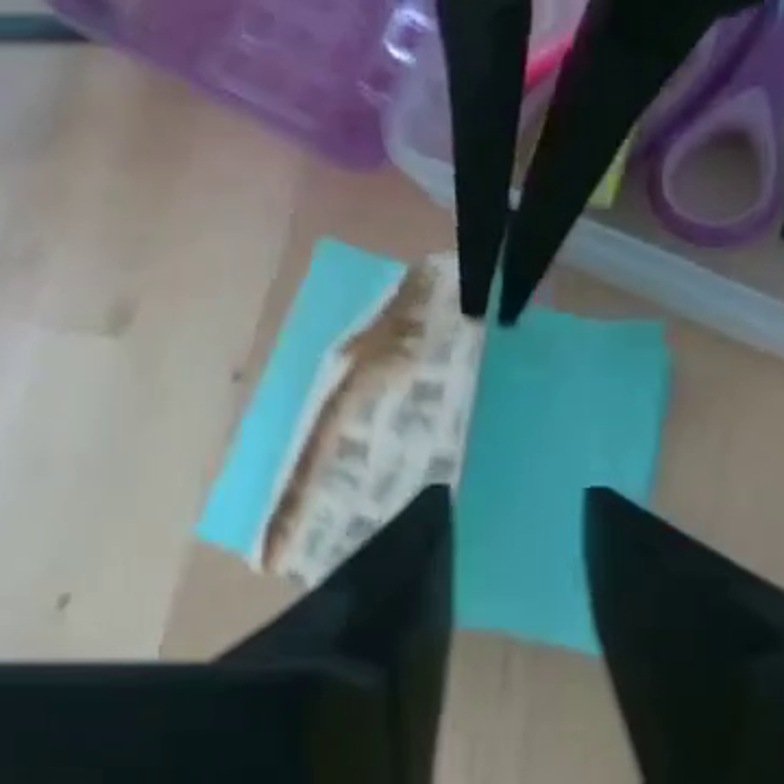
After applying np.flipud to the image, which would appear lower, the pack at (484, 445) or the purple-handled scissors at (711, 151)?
the purple-handled scissors

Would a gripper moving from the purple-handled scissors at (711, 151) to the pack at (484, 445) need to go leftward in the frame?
yes

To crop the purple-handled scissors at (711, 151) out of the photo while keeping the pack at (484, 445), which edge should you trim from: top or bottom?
top

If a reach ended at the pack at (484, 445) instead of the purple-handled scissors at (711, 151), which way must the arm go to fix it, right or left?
right

